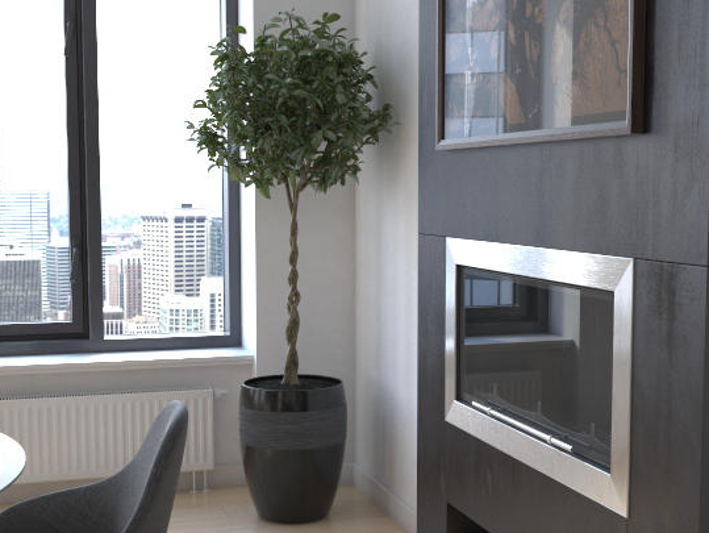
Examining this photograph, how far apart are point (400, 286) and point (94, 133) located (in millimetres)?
1592

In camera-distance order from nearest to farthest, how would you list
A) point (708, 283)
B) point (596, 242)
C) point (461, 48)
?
point (708, 283) < point (596, 242) < point (461, 48)

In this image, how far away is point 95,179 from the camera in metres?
5.20

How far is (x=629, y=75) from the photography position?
7.14ft

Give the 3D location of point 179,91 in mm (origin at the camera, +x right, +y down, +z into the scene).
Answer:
(-798, -799, 5399)

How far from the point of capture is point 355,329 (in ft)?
17.1

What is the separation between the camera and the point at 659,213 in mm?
2130

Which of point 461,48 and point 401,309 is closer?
point 461,48

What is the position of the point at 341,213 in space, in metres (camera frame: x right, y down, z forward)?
(-0.06, -0.23, 5.17)

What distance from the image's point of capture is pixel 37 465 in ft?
16.1

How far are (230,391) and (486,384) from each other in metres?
2.45

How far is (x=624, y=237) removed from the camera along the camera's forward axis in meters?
2.26

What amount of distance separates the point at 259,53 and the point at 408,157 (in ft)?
2.33

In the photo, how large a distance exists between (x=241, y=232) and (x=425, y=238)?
2.14m

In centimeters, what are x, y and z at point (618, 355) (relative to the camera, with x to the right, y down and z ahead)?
(52, 18, 227)

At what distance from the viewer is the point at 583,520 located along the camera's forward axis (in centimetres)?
244

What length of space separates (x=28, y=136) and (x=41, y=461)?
1.43 m

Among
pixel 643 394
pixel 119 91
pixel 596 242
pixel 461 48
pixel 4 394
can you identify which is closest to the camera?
pixel 643 394

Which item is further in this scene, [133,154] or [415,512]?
[133,154]

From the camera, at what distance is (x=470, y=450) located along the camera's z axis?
305 centimetres

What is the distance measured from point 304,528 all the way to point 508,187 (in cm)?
224

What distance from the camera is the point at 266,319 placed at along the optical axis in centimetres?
511

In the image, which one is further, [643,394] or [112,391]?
[112,391]
